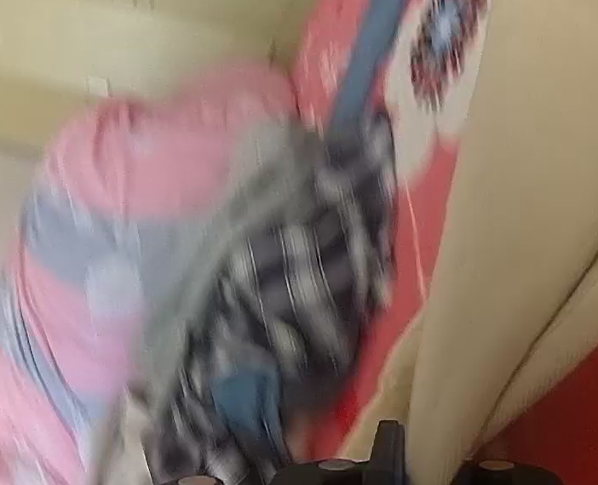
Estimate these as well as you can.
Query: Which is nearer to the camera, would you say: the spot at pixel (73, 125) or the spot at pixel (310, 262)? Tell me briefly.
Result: The spot at pixel (310, 262) is nearer.
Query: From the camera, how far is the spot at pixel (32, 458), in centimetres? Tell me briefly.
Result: Somewhere near 109 cm.
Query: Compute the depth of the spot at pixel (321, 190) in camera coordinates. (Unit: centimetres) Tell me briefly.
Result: It's 59 cm away.
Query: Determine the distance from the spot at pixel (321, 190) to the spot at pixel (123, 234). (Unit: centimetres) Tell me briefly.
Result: I'd say 55 cm.
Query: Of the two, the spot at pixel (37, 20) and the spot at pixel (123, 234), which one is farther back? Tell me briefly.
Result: The spot at pixel (37, 20), it's more distant.
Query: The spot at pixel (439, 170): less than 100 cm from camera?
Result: Yep.
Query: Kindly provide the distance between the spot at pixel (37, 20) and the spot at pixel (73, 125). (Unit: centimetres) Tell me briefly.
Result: The distance is about 132 cm.
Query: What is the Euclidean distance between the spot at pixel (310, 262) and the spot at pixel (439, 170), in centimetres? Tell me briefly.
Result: Around 16 cm, point to point.
